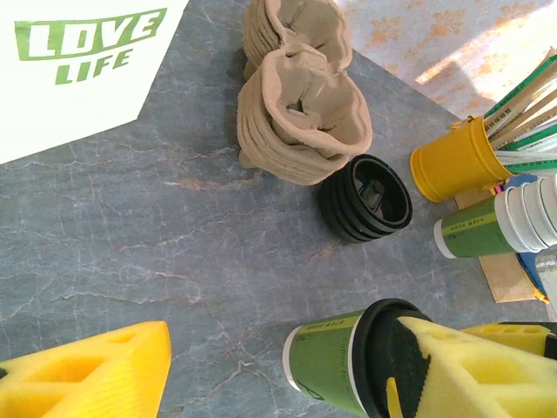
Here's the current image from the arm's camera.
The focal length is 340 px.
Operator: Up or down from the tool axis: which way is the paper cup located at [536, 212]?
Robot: Down.
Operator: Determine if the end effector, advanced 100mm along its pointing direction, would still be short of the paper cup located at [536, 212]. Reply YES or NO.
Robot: YES.
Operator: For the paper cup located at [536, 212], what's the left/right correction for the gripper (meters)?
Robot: 0.297m to the right.
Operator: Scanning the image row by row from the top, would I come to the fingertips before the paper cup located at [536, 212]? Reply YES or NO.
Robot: NO.
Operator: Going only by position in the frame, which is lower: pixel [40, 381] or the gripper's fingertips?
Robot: Pixel [40, 381].
